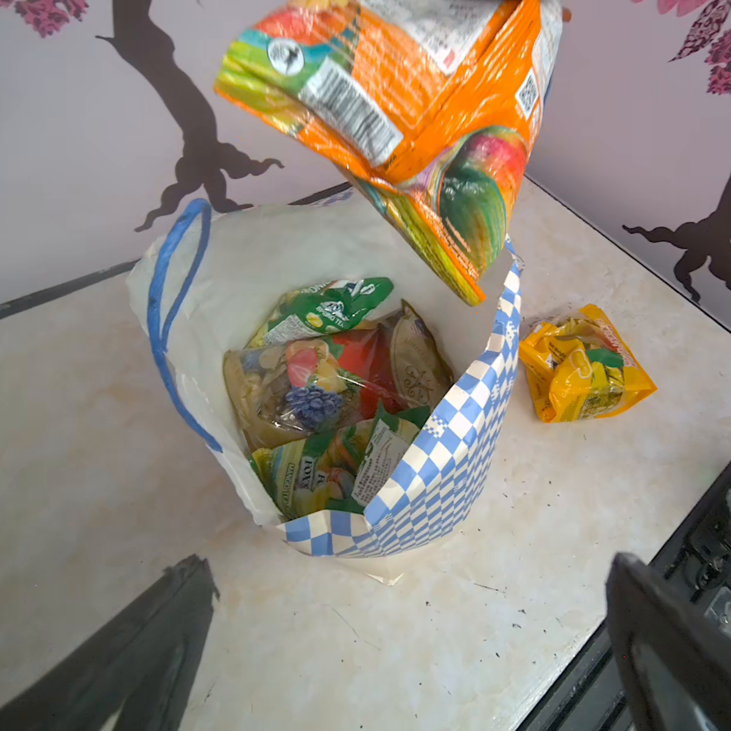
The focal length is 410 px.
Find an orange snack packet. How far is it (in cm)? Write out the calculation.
Pixel: (402, 127)
Opposite edges: (222, 65), (529, 156)
Size in the image = √((529 − 222)² + (156 − 65)²) = 320 px
Actual size ≈ 11.7 cm
Depth = focal length × actual size ÷ size in the image = 410 × 11.7 ÷ 320 = 15.0 cm
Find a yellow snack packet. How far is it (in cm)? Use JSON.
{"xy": [582, 367], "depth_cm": 48.0}
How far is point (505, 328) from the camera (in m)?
0.273
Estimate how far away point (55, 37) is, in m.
0.448
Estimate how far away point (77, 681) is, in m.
0.061
